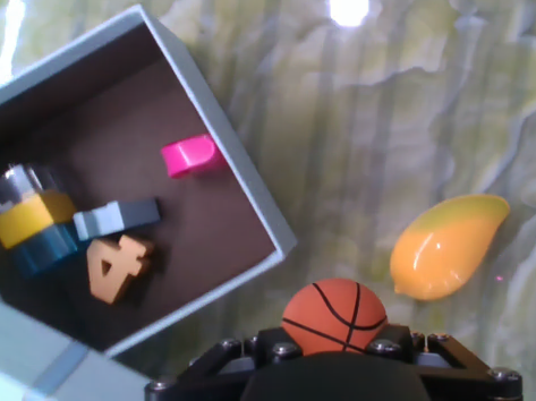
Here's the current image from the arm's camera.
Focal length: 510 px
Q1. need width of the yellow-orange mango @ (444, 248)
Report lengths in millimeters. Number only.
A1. 45

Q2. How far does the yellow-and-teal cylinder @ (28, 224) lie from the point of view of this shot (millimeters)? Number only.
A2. 293

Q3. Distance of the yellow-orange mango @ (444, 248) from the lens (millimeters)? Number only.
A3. 294

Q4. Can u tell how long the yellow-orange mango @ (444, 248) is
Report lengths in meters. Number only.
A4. 0.069

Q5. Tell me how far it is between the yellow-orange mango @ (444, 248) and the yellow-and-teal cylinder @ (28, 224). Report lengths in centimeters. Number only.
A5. 23.7

